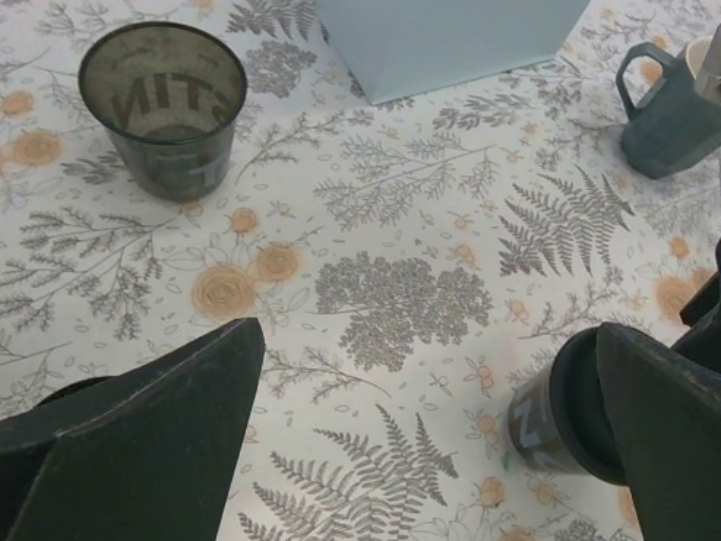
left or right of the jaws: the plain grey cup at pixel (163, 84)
Confirmed: left.

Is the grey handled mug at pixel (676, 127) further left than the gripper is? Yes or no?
no

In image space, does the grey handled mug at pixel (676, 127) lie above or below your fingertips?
The grey handled mug at pixel (676, 127) appears above the fingertips in the photo.

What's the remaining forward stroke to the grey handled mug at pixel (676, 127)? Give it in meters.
0.315m in the pointing direction.

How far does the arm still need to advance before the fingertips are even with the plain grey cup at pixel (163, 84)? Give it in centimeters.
Around 24.8cm to go.

